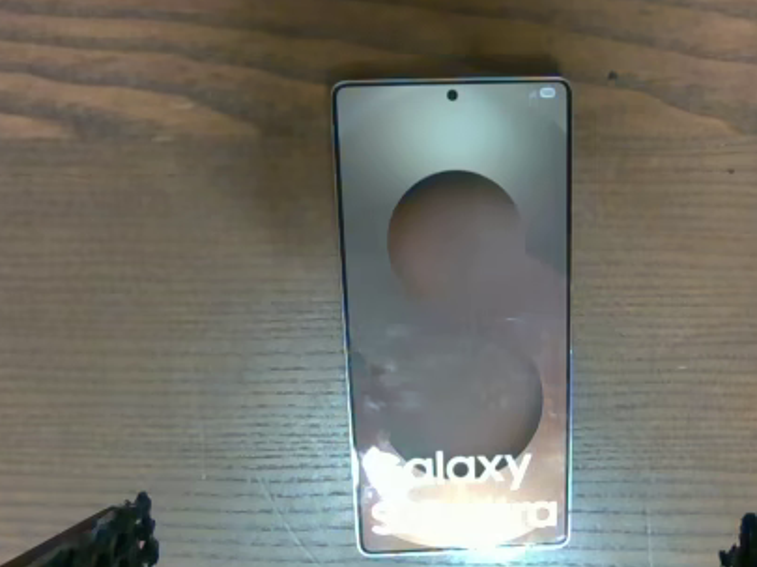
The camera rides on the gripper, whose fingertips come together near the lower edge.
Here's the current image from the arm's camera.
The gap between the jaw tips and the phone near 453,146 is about 13.6 centimetres.
